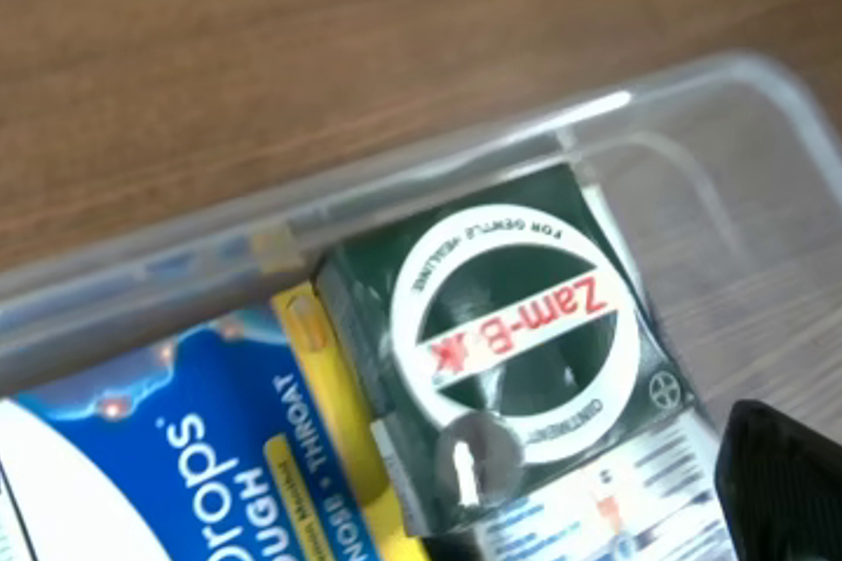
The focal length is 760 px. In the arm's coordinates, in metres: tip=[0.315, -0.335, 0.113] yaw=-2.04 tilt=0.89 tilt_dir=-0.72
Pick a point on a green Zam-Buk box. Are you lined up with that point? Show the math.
Green Zam-Buk box: pixel (479, 296)
Going straight down, the gripper lands at: (241, 461)
Gap right in the picture ~ 0.044 m
Gap up in the picture ~ 0.033 m
Picture right, in the arm's axes = (cos(yaw), sin(yaw)) = (cos(-2.04), sin(-2.04)) = (-0.452, -0.892)
Picture up, in the arm's axes = (-sin(yaw), cos(yaw)) = (0.892, -0.452)
Move = gap right * picture right + gap up * picture up = 0.044 * (-0.452, -0.892) + 0.033 * (0.892, -0.452) = (0.010, -0.054) m
Target = tip + move = (0.315, -0.335) + (0.010, -0.054) = (0.325, -0.389) m
Distance to move = sqrt(0.010**2 + (-0.054)**2) = 0.055 m
Lined up (within 0.02 m)? 0.055 >= 0.02, so no
